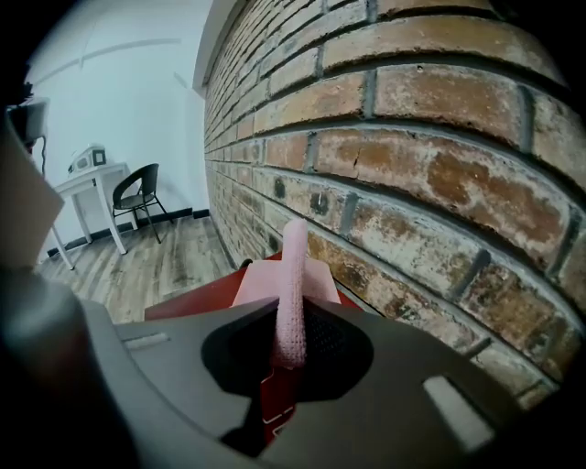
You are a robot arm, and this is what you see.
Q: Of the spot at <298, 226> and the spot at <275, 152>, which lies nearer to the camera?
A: the spot at <298, 226>
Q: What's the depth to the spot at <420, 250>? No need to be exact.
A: 3 in
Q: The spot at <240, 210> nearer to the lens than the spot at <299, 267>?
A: no
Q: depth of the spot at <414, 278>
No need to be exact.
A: 4 in
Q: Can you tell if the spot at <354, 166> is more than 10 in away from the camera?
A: no
